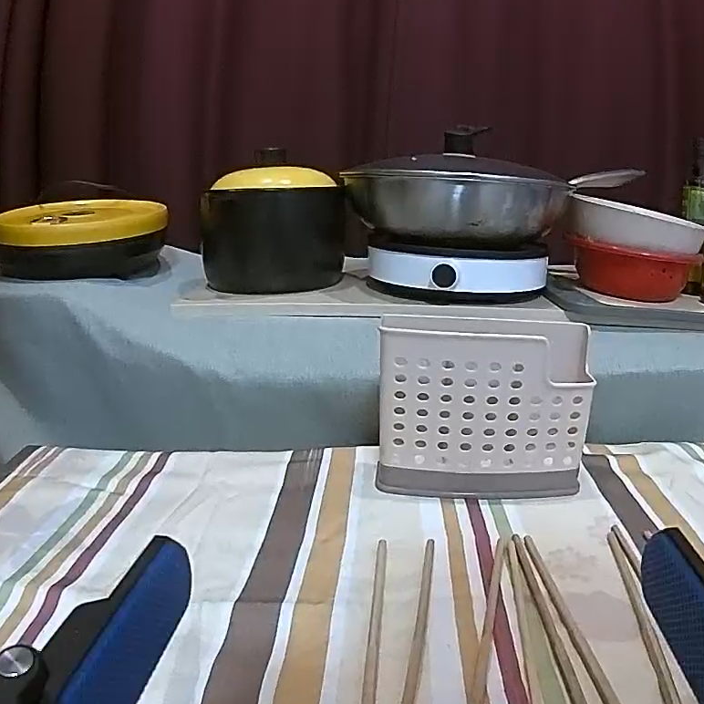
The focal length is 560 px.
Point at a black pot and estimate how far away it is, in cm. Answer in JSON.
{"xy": [273, 225], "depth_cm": 69.8}
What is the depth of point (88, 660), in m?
0.07
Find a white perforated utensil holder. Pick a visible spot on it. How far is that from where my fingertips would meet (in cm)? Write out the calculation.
Where the fingertips would meet: pixel (413, 530), depth ≈ 13.1 cm
White perforated utensil holder: pixel (481, 402), depth ≈ 45.8 cm
Forward = object depth − fingertip depth = 45.8 − 13.1 = 32.7 cm
Right of the fingertips ≈ 5.5 cm
Down from the fingertips ≈ -2.0 cm
Total distance = √(forward² + right² + down²) = √(32.7² + 5.5² + (-2.0)²) = 33.2 cm
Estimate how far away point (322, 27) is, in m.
0.96
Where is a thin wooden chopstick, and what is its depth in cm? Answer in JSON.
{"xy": [425, 584], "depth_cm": 36.5}
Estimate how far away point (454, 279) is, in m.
0.66
